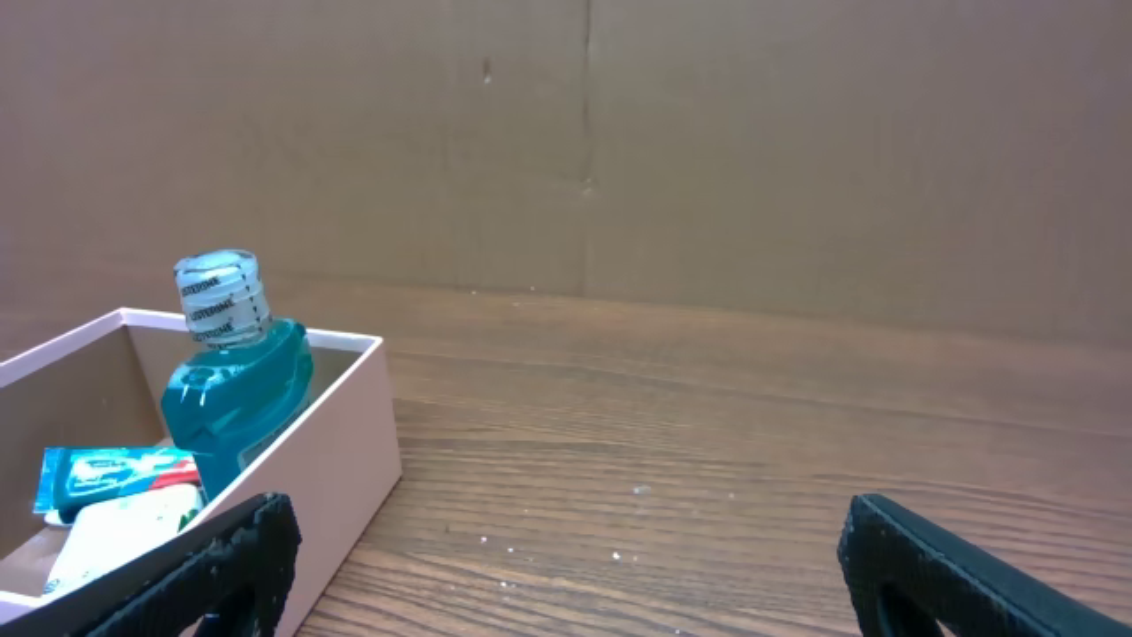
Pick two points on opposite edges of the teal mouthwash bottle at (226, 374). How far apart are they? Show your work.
Physical size ≈ 5.9 cm
Opposite edges: (177, 369), (309, 383)
Size in pixels = sqrt((309 - 177)^2 + (383 - 369)^2) = 133 px
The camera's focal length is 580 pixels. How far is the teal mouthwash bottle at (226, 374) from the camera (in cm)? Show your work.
Depth = focal length * physical size / size in pixels = 580 * 5.9 / 133 = 25.7 cm
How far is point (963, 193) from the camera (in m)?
0.515
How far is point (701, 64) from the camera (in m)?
0.515
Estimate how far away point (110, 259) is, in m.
0.752
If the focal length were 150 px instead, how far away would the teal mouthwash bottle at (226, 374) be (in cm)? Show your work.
Depth = focal length * physical size / size in pixels = 150 * 5.9 / 133 = 6.7 cm
